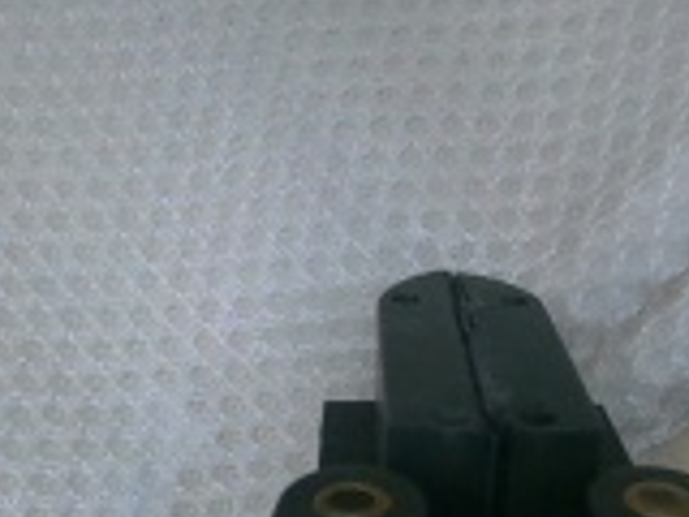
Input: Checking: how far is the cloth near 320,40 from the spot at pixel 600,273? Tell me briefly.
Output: Estimated: 0.054 m.
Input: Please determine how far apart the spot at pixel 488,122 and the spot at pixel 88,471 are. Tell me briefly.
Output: approx 0.060 m
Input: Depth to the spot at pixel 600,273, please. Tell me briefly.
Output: Roughly 0.098 m from the viewpoint.
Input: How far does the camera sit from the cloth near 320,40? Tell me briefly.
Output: 0.130 m, roughly.
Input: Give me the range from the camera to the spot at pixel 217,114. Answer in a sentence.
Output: That's 0.130 m.
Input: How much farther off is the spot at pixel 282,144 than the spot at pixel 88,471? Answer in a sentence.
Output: It's 0.028 m farther away.
